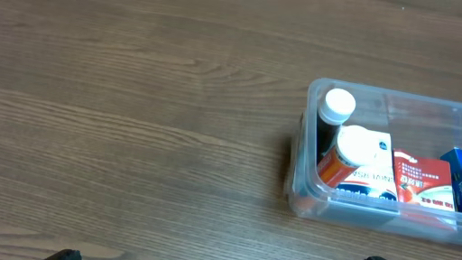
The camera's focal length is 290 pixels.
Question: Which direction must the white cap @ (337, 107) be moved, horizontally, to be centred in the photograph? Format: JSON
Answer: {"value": "left"}

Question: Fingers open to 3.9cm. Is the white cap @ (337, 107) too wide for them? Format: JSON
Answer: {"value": false}

